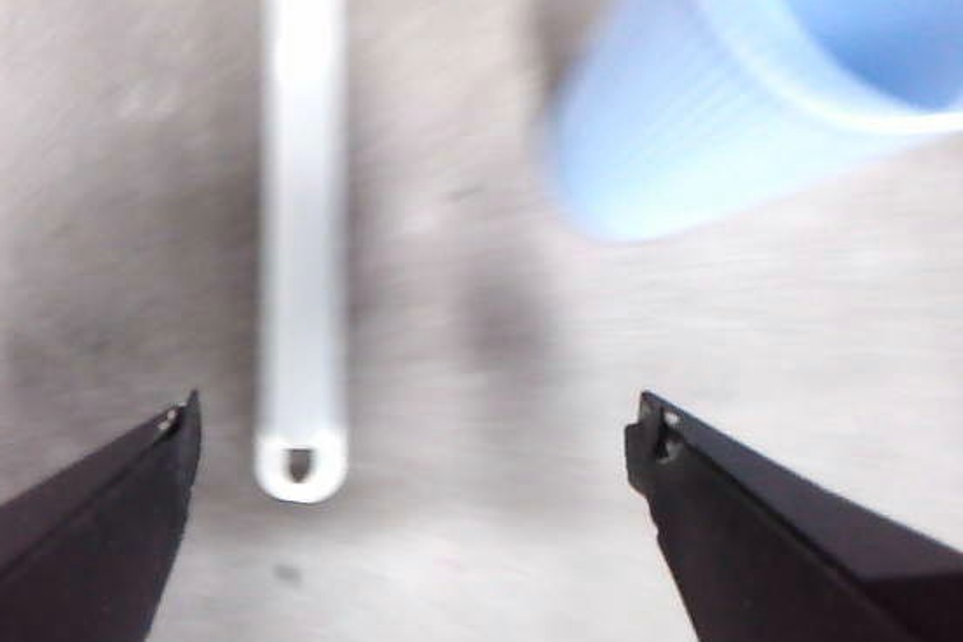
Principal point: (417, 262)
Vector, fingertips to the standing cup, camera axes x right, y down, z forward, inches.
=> (2.5, -2.8, 1.2)
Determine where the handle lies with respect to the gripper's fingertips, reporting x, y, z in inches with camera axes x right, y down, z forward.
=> (-1.4, -2.0, 4.2)
